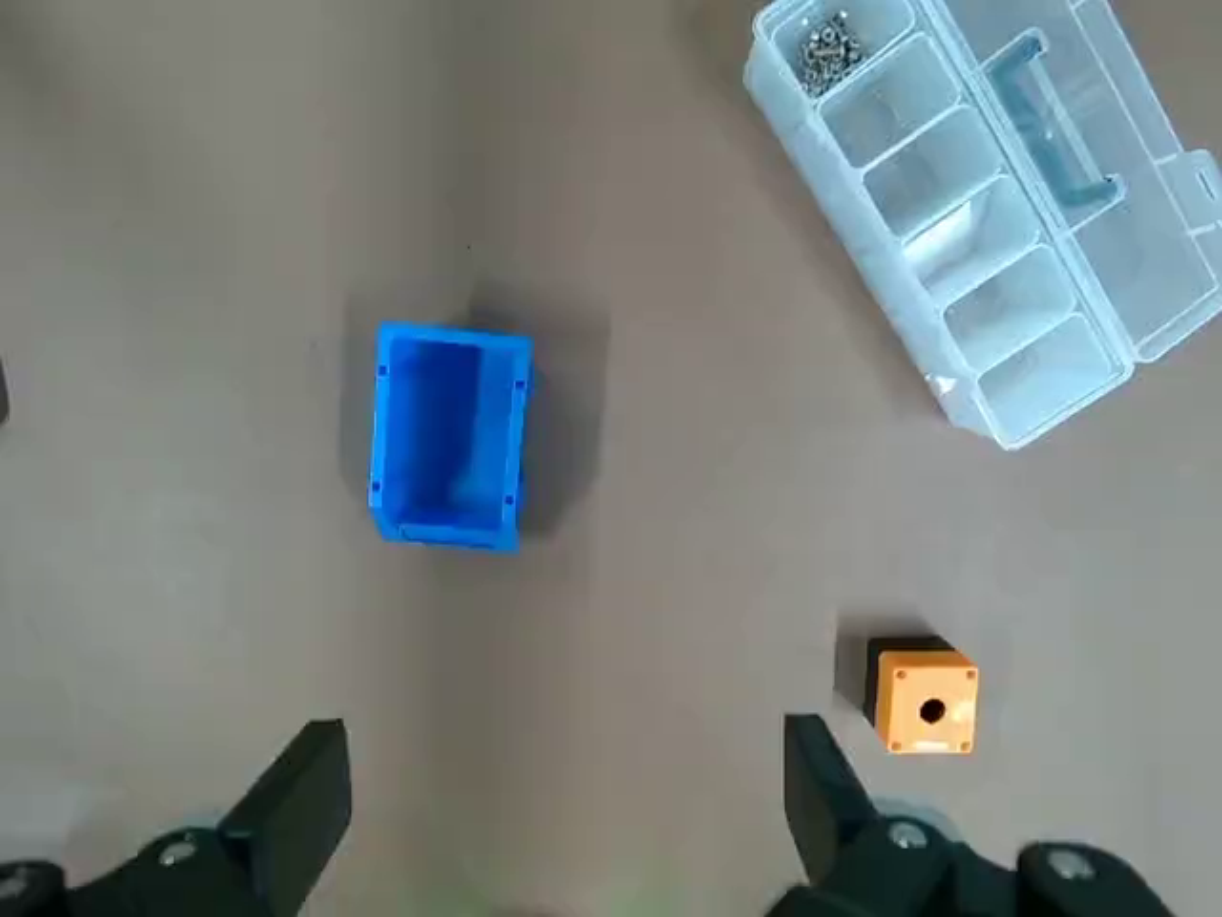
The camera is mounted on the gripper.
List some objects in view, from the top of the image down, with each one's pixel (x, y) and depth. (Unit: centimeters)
- clear plastic organizer box: [1009, 182], 51.0 cm
- blue plastic box: [449, 411], 62.8 cm
- orange and black block: [921, 692], 60.5 cm

